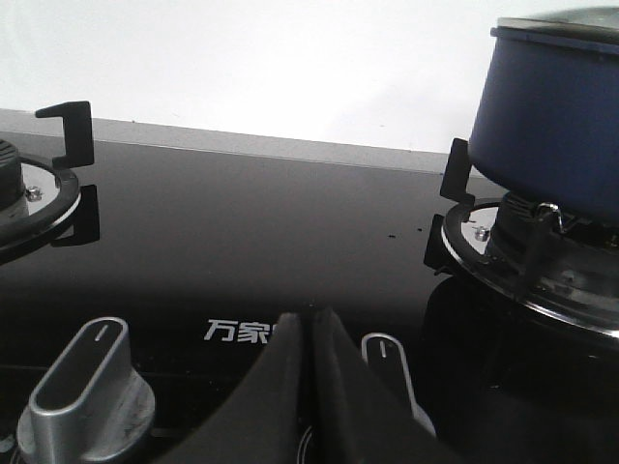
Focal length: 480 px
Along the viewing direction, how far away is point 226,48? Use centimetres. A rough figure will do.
Close to 52 cm.

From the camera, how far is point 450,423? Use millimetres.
The depth is 195 mm.

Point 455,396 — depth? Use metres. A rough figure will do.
The camera is 0.21 m from point 455,396.

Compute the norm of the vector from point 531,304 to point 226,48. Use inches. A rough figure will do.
16 in or so.

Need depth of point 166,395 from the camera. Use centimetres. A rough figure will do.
Close to 19 cm.

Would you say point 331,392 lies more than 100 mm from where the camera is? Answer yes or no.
no

